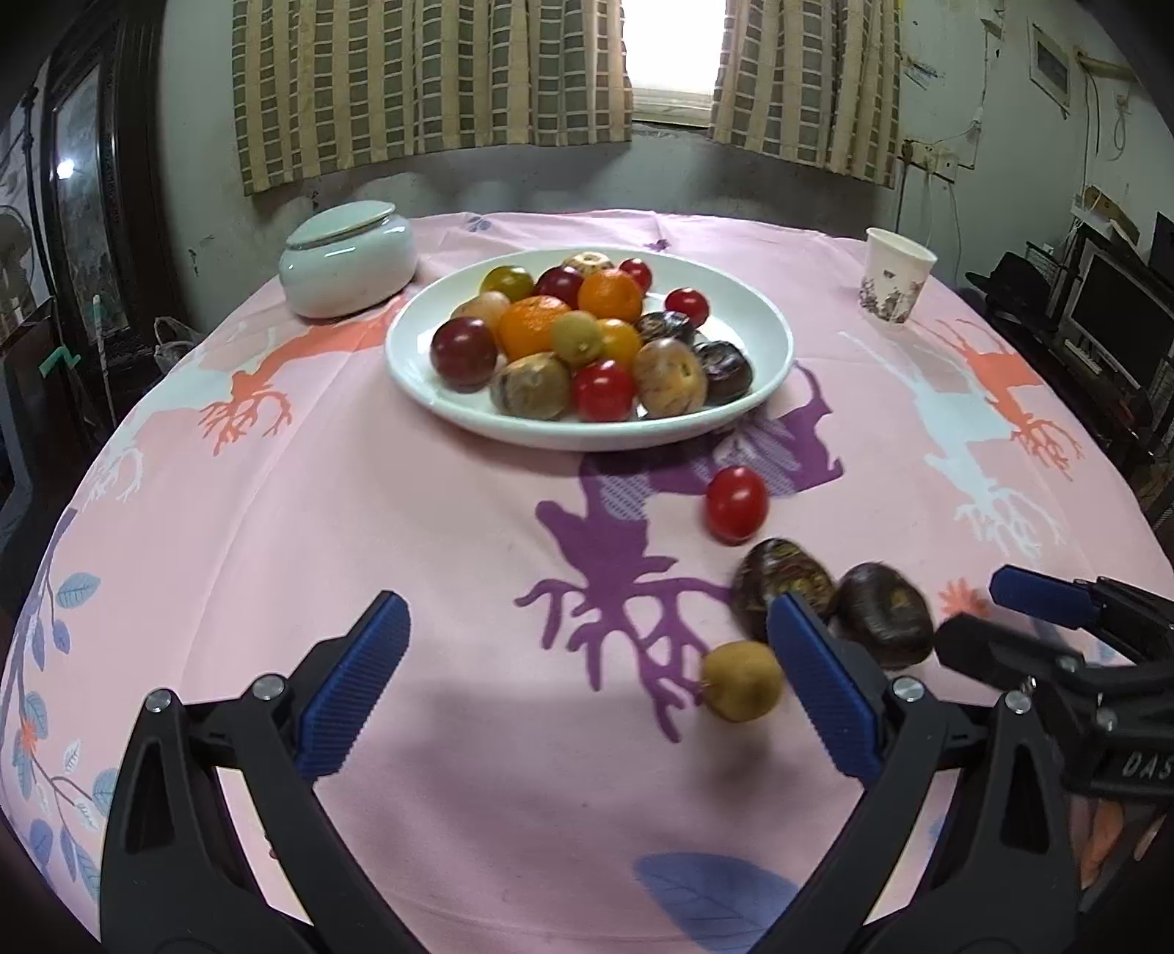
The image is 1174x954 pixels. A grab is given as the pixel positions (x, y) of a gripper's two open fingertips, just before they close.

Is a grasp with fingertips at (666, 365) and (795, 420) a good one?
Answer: Yes

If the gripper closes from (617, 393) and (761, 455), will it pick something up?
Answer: No

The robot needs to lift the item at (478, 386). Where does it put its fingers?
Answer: [[518, 395], [584, 328]]

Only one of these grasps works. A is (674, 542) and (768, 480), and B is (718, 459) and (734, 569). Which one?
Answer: A

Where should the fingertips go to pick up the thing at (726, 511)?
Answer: [[684, 507], [777, 517]]

